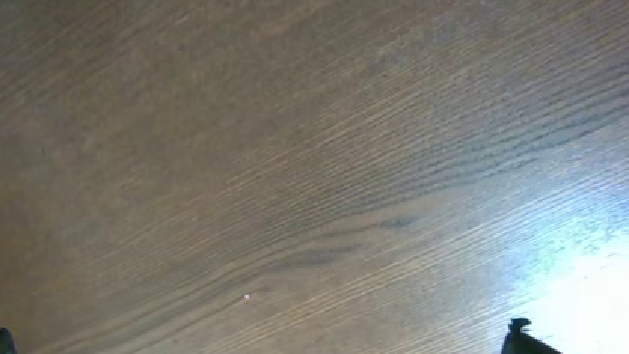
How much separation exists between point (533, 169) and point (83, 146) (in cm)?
26.9

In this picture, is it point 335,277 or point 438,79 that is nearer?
point 438,79

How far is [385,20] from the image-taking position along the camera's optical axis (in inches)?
10.93

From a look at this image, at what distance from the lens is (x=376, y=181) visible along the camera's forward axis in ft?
0.97

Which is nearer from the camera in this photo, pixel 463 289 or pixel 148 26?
pixel 148 26

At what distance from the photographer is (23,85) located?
0.29m

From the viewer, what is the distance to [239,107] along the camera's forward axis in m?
0.29

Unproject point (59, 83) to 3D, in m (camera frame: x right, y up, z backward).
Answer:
(-0.159, 0.059, -0.289)

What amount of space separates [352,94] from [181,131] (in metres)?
0.10

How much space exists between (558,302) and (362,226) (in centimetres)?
12.3

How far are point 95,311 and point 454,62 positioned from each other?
27.6 cm

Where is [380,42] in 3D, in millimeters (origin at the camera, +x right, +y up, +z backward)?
(36, 75, -280)

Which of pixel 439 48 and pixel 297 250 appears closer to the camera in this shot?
pixel 439 48

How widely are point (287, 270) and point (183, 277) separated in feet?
0.22

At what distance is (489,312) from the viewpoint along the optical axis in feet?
1.01

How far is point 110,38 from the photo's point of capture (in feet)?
0.93

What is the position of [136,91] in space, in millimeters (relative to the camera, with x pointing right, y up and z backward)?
(-109, 53, -289)

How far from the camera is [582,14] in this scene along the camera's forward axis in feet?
0.90

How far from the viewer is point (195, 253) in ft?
1.01

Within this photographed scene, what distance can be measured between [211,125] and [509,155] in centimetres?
17.2

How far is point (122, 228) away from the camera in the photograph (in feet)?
1.00
